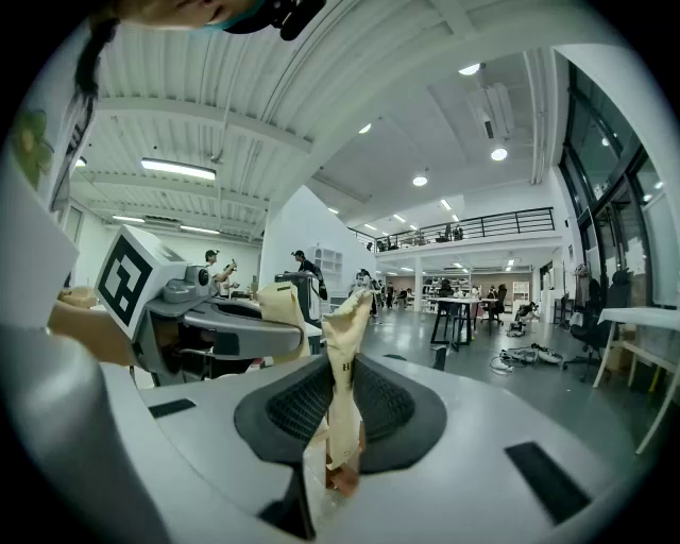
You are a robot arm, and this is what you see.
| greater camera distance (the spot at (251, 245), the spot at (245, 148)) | The spot at (251, 245). |
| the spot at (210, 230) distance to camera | 405 cm. |
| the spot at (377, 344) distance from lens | 244 cm. |
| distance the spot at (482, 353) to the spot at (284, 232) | 435 cm. |
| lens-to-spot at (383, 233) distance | 810 cm. |
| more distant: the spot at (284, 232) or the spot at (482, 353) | The spot at (284, 232). |
